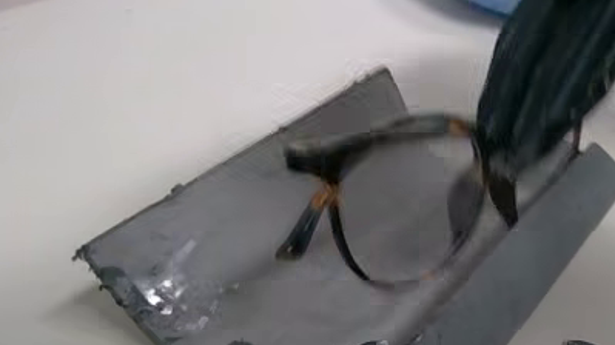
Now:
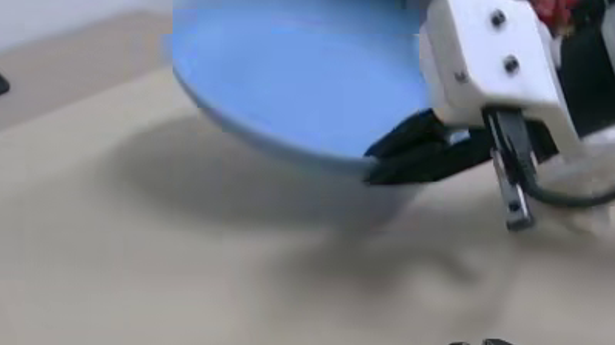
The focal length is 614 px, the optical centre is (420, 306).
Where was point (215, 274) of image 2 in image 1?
[455, 47]
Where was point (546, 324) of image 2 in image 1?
out of view
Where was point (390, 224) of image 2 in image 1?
hidden
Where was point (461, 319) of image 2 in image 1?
out of view
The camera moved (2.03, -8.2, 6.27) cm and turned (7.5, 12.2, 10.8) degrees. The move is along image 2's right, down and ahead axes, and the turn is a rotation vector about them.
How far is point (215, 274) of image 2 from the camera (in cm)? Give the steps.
Same point in image 1: (455, 47)
Lens distortion: small
With the camera's turn undone = (455, 47) rotated by (-7.5, -12.2, -10.8) degrees = (285, 144)
Disparity in y = 144 - 274 = -130 px
Pixels from centre = 144 - 306 = -162 px
Depth = (focal length * move down - pixels from centre * move ahead) / disparity = (614 * (-8.2) - (-162) * 6.27) / (-130) = (-5034.8 - (-1015.74)) / (-130) = -4019.06 / (-130) = 30.9 cm
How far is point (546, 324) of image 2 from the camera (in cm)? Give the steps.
Same point in image 1: out of view, so can't triangulate
Estimated depth: about 27.4 cm
